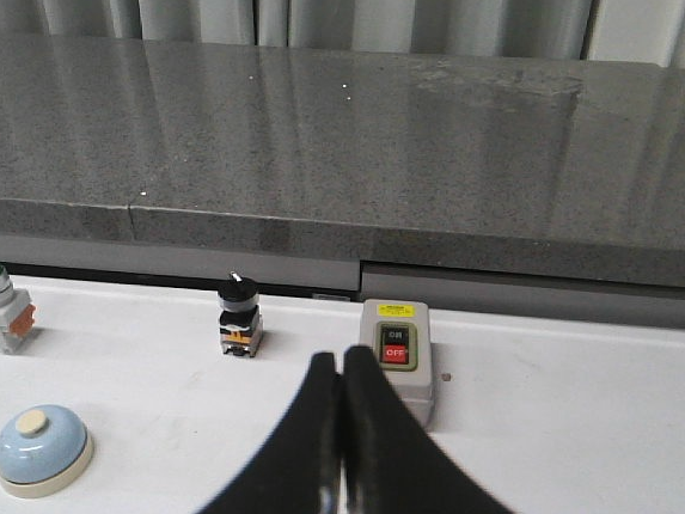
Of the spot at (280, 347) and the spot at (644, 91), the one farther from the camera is the spot at (644, 91).
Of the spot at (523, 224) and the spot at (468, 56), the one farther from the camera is the spot at (468, 56).
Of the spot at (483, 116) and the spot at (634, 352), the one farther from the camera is the spot at (483, 116).
